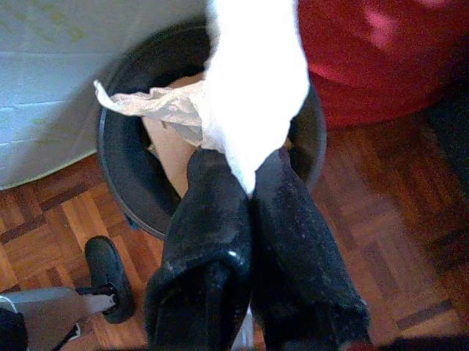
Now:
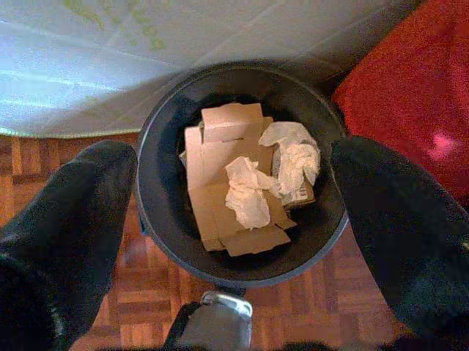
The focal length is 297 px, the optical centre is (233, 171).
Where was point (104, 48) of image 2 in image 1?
[23, 54]
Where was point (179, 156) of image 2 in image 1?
[149, 148]
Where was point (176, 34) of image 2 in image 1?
[88, 14]
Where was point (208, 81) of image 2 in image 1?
[144, 60]
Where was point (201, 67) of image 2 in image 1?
[132, 48]
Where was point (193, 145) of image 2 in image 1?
[157, 132]
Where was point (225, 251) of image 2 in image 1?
hidden
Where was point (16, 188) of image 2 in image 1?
[6, 247]
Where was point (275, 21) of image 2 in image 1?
out of view
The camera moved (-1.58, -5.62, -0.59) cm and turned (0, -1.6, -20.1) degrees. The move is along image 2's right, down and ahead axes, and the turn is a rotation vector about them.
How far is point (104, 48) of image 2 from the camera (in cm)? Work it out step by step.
Match in image 1: (23, 54)
Lens distortion: small
Corrected for the turn = (23, 54) rotated by (0, 1.6, 20.1) degrees = (87, -7)
Parallax in y = -7 - 48 = -55 px
Pixels from centre = -7 - 171 = -178 px
Depth = (focal length · move down - pixels from centre · move ahead) / parallax = (297 · (-5.62) - (-178) · (-0.59)) / (-55) = (-1669.14 - 105.02) / (-55) = -1774.16 / (-55) = 32.3 cm
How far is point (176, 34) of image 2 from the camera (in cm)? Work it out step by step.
Match in image 1: (88, 14)
Lens distortion: small
Corrected for the turn = (88, 14) rotated by (0, 1.6, 20.1) degrees = (160, -23)
Parallax in y = -23 - 34 = -57 px
Pixels from centre = -23 - 171 = -194 px
Depth = (focal length · move down - pixels from centre · move ahead) / parallax = (297 · (-5.62) - (-194) · (-0.59)) / (-57) = (-1669.14 - 114.46) / (-57) = -1783.6 / (-57) = 31.3 cm
